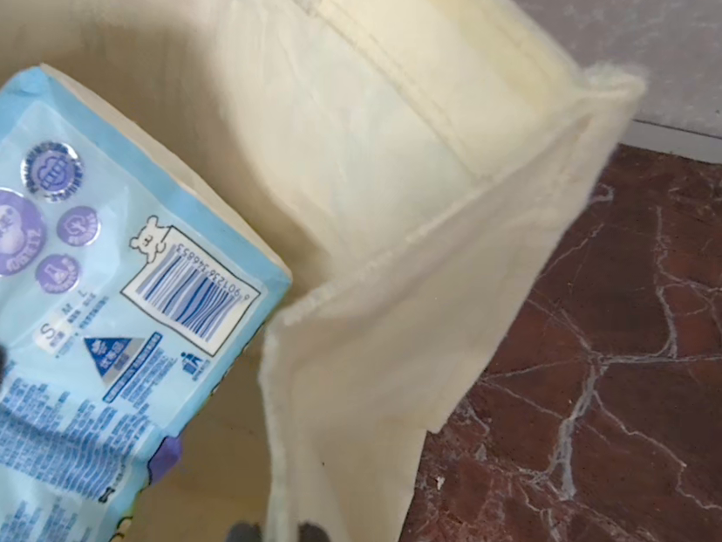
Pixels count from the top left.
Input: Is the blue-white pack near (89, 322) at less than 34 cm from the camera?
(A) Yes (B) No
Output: A
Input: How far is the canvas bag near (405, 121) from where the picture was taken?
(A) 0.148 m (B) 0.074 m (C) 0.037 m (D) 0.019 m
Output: A
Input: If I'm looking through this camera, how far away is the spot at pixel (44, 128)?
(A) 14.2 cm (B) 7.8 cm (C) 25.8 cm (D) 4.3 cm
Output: A
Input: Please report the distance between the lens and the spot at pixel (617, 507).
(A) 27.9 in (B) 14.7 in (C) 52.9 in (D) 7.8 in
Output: B
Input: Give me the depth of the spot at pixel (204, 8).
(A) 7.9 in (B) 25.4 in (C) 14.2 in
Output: A
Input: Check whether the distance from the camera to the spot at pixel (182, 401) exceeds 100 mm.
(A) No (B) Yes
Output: B
